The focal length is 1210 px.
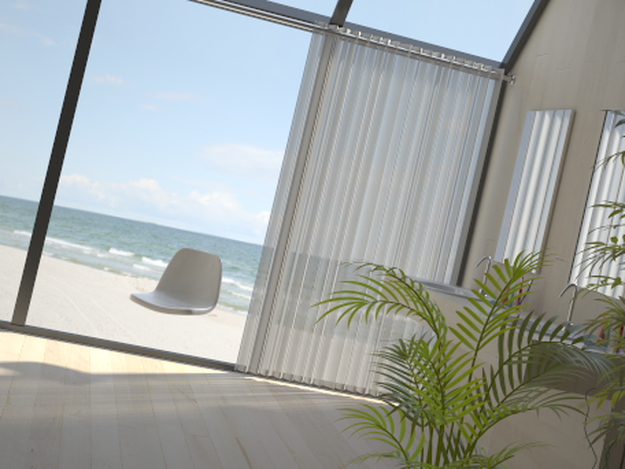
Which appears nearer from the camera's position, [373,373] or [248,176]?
[373,373]

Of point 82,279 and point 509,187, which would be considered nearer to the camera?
point 509,187

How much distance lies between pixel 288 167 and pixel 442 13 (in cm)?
1070

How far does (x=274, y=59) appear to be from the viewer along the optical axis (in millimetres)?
17235

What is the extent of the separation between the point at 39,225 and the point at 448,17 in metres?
11.2

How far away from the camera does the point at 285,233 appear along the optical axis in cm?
707

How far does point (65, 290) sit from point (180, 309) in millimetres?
11097

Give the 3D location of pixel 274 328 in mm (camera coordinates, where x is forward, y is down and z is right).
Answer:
(7101, 540, -214)

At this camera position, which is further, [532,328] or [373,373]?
[373,373]

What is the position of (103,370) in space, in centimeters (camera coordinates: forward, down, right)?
(637, 69, -107)

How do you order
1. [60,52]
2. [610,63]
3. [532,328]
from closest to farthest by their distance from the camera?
[532,328]
[610,63]
[60,52]

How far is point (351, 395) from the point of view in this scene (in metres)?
7.27

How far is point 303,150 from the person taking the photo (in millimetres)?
7065

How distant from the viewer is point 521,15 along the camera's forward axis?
1707cm

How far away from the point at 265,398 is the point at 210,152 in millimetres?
10927

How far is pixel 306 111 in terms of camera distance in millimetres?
7030

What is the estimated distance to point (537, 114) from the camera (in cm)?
664

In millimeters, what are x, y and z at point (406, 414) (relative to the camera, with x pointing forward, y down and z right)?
(3247, 477, 251)

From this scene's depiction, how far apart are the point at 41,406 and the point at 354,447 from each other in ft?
4.83

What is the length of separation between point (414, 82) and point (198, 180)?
34.0 ft

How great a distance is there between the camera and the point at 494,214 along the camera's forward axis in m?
7.08

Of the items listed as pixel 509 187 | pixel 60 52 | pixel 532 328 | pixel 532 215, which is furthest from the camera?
pixel 60 52

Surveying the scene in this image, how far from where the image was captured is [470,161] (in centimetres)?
721
